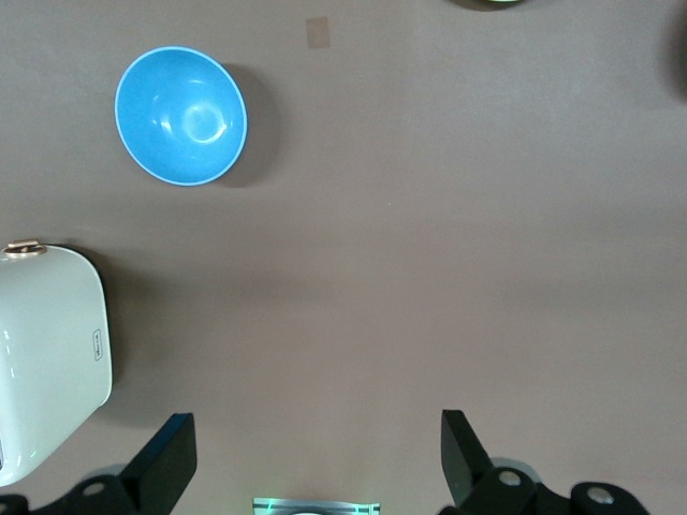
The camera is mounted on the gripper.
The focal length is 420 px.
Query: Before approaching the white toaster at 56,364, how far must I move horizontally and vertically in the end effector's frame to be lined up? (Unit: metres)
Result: 0.298 metres to the left / 0.070 metres down.
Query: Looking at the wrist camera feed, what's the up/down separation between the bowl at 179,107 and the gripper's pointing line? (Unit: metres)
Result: 0.207 metres up.
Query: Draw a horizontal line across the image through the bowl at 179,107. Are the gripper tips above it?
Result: No.
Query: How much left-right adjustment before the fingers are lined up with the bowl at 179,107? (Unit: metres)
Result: 0.175 metres to the left.
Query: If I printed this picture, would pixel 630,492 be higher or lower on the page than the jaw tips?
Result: Lower.
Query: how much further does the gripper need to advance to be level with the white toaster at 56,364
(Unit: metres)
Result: 0.267 metres.
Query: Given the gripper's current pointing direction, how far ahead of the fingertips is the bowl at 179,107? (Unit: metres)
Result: 0.313 metres.
